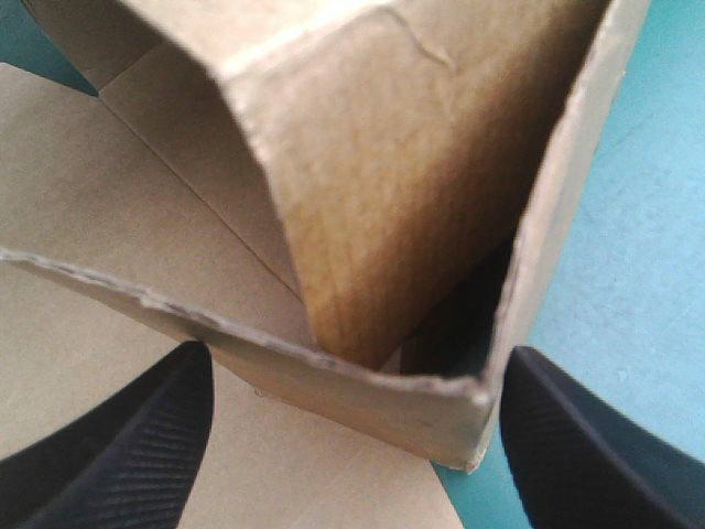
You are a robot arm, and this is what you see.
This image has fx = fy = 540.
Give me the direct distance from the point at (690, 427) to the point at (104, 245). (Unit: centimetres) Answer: 28.7 cm.
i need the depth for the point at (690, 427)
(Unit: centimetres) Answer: 21.5 cm.
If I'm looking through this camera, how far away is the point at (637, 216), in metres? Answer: 0.254 m.
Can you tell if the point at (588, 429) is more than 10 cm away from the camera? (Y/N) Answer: N.
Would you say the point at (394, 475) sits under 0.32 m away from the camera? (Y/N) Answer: Y.
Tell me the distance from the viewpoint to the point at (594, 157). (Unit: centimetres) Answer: 27.0 cm.
